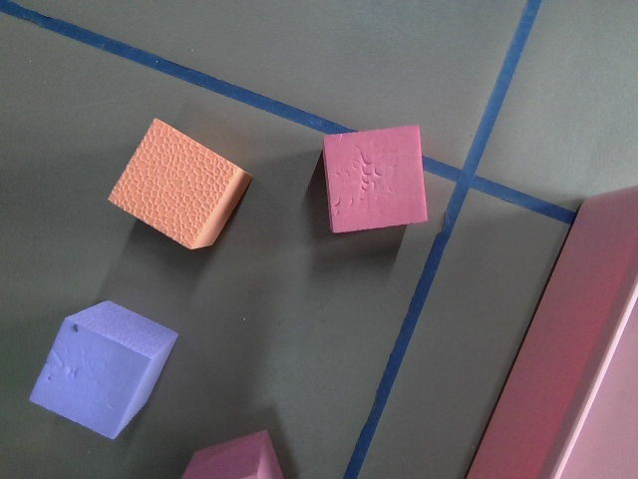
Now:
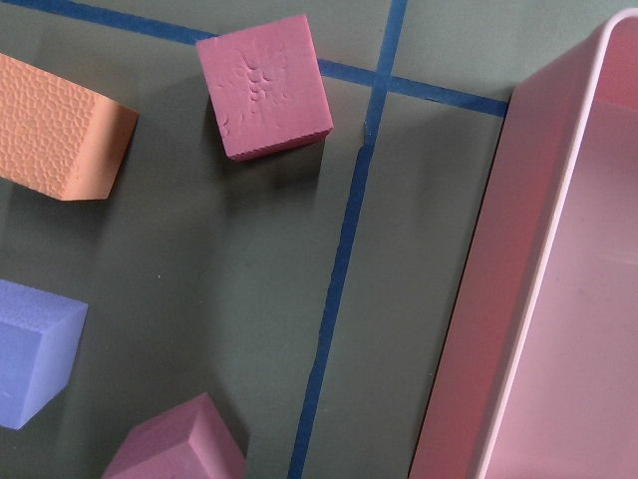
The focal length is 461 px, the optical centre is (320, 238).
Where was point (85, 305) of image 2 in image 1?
[176, 335]
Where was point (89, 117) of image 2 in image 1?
[226, 184]
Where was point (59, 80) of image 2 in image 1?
[207, 151]
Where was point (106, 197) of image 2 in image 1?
[212, 243]
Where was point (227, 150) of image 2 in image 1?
[334, 227]
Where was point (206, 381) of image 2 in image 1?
[268, 420]
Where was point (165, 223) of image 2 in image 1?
[258, 273]
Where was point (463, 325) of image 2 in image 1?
[511, 408]
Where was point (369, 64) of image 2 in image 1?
[456, 162]
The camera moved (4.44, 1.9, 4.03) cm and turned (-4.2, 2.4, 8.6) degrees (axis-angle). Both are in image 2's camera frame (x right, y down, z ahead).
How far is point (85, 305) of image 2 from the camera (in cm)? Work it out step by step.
Same point in image 1: (176, 335)
Lens distortion: small
Corrected for the turn = (176, 335) rotated by (4.2, -2.4, -8.6) degrees = (171, 323)
Disparity in x = 171 − 85 = 86 px
Pixels from centre = 171 − 320 = -149 px
Depth = (focal length × move right − pixels from centre × move ahead) / disparity = (461 × 4.44 − (-149) × 4.03) / 86 = (2046.84 − (-600.47)) / 86 = 2647.31 / 86 = 30.8 cm
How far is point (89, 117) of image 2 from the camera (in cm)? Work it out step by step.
Same point in image 1: (226, 184)
Lens distortion: small
Corrected for the turn = (226, 184) rotated by (4.2, -2.4, -8.6) degrees = (195, 165)
Disparity in x = 195 − 89 = 106 px
Pixels from centre = 195 − 320 = -125 px
Depth = (focal length × move right − pixels from centre × move ahead) / disparity = (461 × 4.44 − (-125) × 4.03) / 106 = (2046.84 − (-503.75)) / 106 = 2550.59 / 106 = 24.1 cm
